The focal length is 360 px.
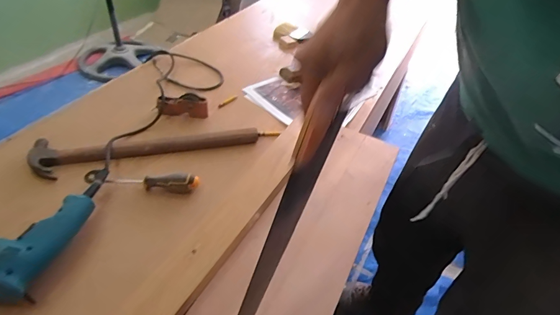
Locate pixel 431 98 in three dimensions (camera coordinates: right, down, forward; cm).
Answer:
(88.9, -34.8, 209.7)

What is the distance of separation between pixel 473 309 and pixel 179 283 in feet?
1.268

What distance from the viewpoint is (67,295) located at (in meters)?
0.476

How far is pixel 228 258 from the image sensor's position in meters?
0.529

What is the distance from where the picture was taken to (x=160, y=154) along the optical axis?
710 millimetres

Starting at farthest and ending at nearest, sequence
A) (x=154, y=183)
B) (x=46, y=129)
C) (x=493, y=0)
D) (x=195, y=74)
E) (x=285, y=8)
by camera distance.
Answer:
1. (x=285, y=8)
2. (x=195, y=74)
3. (x=46, y=129)
4. (x=154, y=183)
5. (x=493, y=0)

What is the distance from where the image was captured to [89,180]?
61.4 centimetres

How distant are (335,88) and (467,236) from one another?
0.333 metres

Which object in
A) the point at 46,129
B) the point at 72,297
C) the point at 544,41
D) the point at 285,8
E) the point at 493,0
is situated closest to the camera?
the point at 544,41

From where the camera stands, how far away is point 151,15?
2.525 m

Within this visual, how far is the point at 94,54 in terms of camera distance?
219.1 centimetres

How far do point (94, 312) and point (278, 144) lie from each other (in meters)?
0.423

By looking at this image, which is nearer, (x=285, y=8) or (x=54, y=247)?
(x=54, y=247)

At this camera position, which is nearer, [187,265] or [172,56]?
[187,265]

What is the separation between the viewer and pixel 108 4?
2.195m

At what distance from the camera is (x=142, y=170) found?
67.5 cm

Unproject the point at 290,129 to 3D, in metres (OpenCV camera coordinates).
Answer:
(0.023, -0.059, 0.748)

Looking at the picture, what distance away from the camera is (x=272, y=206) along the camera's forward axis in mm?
607

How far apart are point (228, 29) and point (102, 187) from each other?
0.748m

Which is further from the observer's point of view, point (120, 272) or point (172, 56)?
point (172, 56)

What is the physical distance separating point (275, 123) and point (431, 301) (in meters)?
0.837

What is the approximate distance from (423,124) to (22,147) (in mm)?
1732

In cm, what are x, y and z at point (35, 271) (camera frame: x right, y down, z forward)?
(-32.4, 15.1, 47.2)
